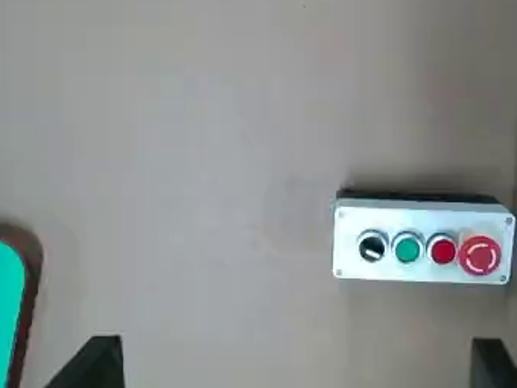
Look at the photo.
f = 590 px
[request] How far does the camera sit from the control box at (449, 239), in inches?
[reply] 21.7in
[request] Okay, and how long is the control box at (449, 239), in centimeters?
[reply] 16.8cm
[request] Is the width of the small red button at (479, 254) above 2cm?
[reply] Yes
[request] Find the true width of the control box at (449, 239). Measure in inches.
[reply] 3.1in
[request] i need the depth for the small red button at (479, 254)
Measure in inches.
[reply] 21.4in
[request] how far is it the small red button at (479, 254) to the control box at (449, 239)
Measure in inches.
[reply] 1.2in
